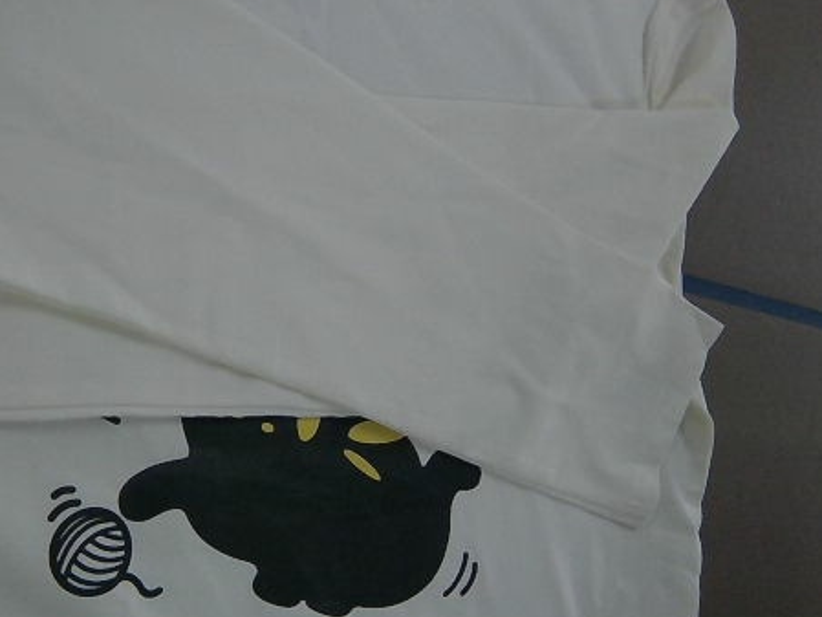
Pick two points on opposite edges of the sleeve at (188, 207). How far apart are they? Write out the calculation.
True size ≈ 14.0 cm
Endpoints: (141, 335), (258, 23)
Size in the image = √((258 - 141)² + (335 - 23)²) = 333 px
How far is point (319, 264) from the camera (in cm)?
36.1
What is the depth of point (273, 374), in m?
0.35
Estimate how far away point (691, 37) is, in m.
0.48
